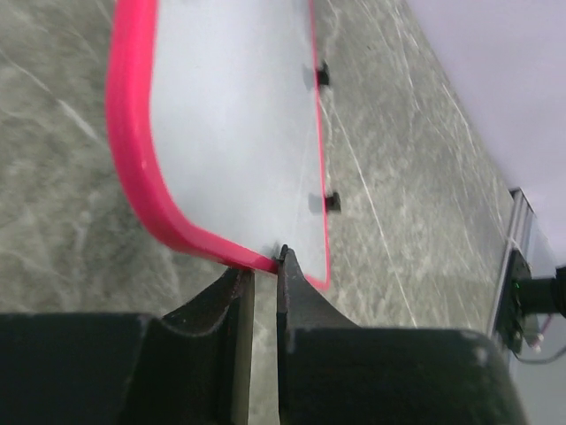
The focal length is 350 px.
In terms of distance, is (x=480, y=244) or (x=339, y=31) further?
(x=480, y=244)

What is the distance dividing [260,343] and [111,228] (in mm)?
221

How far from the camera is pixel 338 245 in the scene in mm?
367

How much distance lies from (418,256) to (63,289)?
0.402m

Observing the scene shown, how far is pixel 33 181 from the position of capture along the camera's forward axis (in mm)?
211

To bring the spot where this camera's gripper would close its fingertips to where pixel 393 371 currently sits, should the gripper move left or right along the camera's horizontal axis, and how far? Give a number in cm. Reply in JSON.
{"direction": "right", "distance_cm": 1.6}

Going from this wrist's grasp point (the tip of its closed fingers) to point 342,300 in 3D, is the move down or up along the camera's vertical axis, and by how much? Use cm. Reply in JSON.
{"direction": "down", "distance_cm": 7.0}

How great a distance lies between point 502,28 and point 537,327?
555 millimetres

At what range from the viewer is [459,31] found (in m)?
0.667

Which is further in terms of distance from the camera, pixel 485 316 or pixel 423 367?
pixel 485 316

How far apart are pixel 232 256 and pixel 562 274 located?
25.19 inches

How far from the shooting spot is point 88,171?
9.15 inches

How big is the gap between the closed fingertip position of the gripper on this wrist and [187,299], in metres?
0.130

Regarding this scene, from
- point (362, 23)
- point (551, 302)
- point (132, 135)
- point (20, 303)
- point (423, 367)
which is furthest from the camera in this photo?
point (551, 302)

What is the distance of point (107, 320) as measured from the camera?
3.4 centimetres

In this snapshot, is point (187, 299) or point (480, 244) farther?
point (480, 244)

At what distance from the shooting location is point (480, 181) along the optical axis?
65.4cm

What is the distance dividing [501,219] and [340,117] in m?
0.459

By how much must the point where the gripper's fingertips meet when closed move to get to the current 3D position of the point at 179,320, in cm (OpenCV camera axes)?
(-1.6, 0.5, -7.6)

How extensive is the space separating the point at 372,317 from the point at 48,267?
0.993 ft

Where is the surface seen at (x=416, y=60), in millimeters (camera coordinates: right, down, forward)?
(236, -270, 603)

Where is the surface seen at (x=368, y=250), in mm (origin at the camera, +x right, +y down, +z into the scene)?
(99, 40, 397)

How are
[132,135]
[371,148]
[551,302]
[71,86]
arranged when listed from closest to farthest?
1. [132,135]
2. [71,86]
3. [371,148]
4. [551,302]

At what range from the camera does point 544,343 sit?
65.7 cm

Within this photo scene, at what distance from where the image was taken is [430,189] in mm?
522

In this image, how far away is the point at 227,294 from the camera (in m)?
0.093

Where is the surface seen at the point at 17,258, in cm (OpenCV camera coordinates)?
(-15.3, 2.5, 19.8)
